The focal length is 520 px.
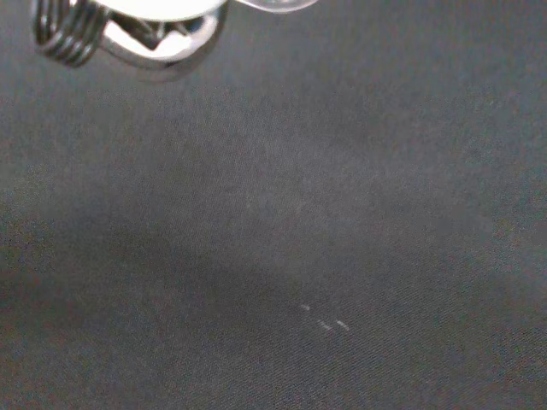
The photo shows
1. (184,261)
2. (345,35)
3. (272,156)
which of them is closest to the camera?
(184,261)

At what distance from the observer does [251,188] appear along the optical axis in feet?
0.70

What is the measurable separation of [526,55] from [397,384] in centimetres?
17.9

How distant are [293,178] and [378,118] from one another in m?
0.05

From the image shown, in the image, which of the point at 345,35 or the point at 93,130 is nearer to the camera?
the point at 93,130

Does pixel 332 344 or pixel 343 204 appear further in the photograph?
pixel 343 204

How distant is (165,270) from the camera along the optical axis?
0.19 meters

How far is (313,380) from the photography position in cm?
18.5

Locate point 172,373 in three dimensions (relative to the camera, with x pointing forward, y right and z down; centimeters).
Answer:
(17.9, -3.5, 5.7)

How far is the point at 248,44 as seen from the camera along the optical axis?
0.800ft

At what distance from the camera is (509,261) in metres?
0.21

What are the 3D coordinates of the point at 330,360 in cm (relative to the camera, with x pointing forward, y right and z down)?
(18.8, 2.0, 5.6)

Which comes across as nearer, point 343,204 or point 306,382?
point 306,382

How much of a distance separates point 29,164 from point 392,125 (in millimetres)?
153

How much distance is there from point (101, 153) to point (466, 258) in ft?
0.50

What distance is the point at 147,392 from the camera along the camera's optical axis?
17.6 centimetres

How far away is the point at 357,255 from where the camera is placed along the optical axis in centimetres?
20.6

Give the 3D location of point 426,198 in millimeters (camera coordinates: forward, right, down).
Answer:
(222, 64, -3)

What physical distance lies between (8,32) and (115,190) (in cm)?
9.1

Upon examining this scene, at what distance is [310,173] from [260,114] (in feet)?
0.12

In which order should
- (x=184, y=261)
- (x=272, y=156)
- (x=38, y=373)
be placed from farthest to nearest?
(x=272, y=156) > (x=184, y=261) > (x=38, y=373)

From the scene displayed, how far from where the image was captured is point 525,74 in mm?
260

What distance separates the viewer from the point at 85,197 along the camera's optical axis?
0.20 meters
